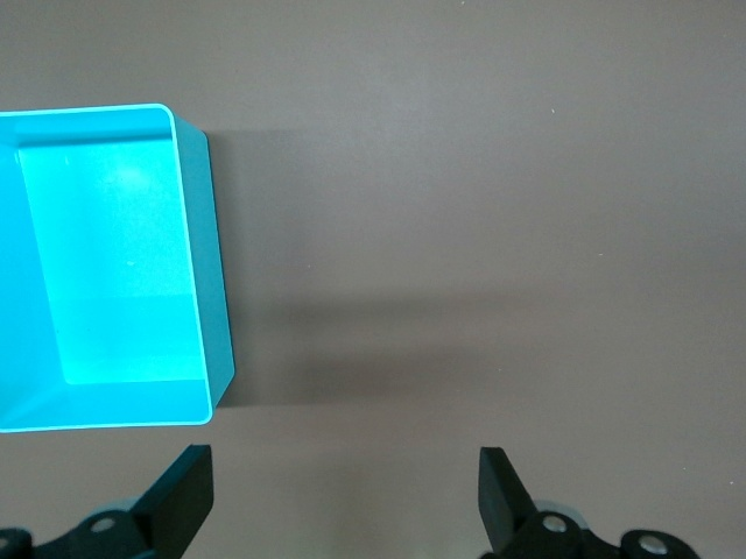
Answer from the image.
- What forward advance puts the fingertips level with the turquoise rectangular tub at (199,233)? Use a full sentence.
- For the fingertips to be even with the turquoise rectangular tub at (199,233), the arm must advance 31.6 cm.
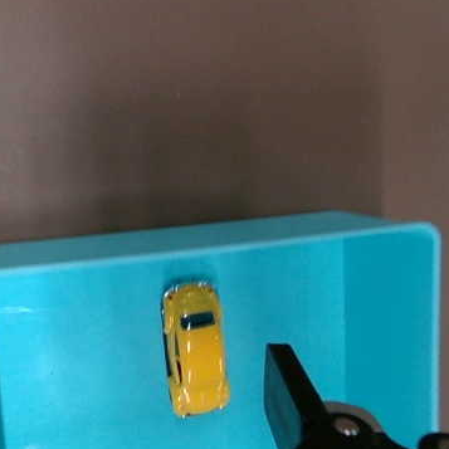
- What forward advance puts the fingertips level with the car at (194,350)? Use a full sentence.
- For the fingertips to be even with the car at (194,350), the arm must advance 18.7 cm.
